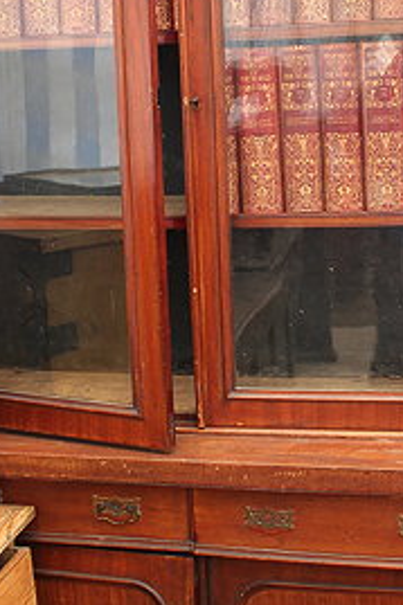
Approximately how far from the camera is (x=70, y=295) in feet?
6.57

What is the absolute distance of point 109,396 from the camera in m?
1.96

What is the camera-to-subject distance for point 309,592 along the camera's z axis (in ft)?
6.41

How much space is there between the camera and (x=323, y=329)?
194 centimetres

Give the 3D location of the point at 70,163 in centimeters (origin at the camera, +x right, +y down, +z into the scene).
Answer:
(-23, -24, 197)

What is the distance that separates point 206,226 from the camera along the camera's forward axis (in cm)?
189

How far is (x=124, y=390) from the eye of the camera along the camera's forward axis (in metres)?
1.94

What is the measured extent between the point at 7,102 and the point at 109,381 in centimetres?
53

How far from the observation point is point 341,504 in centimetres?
189

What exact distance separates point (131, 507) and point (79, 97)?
0.72 metres

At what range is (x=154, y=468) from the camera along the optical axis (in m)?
1.90

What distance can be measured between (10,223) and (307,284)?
0.55 metres

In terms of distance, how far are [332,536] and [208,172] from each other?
2.13ft

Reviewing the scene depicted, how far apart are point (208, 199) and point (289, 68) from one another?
259mm

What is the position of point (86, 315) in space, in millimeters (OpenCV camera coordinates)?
(-200, 23, 1981)

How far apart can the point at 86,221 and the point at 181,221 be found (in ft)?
0.54

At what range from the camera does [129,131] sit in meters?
1.82

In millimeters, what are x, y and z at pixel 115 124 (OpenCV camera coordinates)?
(-142, -296, 1874)
